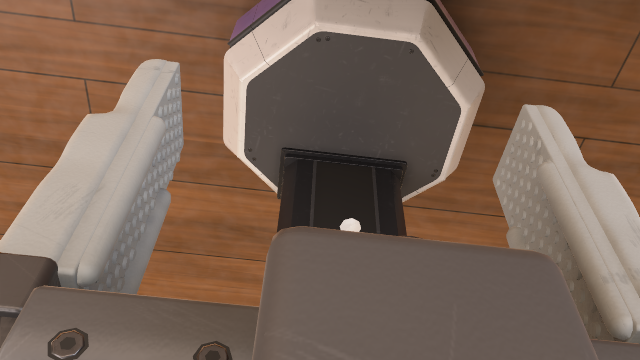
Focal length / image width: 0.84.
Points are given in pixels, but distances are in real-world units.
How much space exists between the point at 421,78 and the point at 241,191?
67.2 cm

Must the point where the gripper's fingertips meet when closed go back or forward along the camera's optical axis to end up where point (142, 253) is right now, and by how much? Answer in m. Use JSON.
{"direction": "back", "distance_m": 0.035}

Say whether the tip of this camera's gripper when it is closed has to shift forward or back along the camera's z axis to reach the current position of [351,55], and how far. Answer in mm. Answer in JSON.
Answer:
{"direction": "forward", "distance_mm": 767}

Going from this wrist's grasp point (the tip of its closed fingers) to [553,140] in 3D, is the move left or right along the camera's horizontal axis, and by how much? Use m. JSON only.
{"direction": "right", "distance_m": 0.051}

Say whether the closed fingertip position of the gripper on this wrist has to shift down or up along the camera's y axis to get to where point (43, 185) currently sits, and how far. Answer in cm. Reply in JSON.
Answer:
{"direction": "down", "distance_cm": 1.7}

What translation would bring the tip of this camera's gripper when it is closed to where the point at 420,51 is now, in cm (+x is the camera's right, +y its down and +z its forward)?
(16.3, -20.2, 75.9)

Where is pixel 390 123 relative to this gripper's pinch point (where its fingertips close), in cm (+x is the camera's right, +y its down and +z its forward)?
(12.4, -8.9, 85.2)

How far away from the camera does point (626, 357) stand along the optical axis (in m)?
0.075

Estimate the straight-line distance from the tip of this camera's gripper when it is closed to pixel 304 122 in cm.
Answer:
86.2

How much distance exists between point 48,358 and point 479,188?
1.433 m

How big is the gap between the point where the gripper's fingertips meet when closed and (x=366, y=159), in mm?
902

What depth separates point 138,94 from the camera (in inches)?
5.11

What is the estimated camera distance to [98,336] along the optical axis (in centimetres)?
6.8

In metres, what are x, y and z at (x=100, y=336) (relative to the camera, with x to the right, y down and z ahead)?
(-0.028, 0.020, 0.068)

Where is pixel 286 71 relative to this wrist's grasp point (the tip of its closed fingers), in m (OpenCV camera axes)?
(-0.067, -0.174, 0.790)

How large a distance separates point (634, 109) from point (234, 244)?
1.096m

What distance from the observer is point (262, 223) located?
1.528 meters

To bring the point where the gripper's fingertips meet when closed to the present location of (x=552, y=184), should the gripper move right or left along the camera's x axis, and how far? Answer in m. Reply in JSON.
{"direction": "right", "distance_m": 0.046}

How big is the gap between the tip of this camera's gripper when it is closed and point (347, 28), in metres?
0.777

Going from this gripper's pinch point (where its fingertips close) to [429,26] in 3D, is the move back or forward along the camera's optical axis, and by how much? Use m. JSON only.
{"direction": "forward", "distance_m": 0.764}
